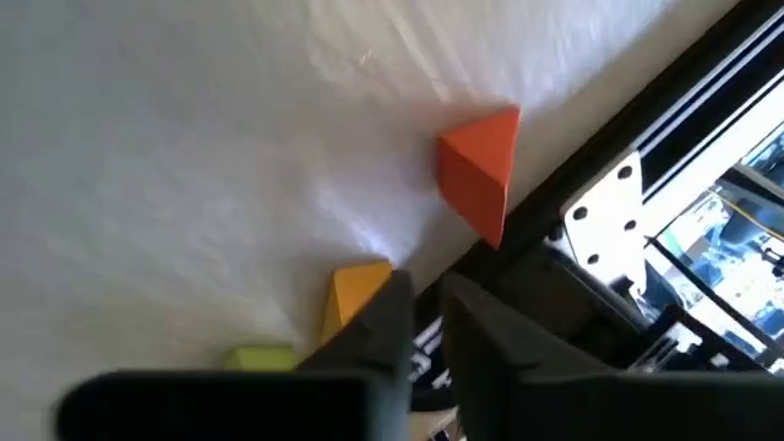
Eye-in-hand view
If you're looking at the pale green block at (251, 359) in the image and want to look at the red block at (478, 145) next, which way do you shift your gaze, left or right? right
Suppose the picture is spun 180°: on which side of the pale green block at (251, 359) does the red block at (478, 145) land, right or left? left
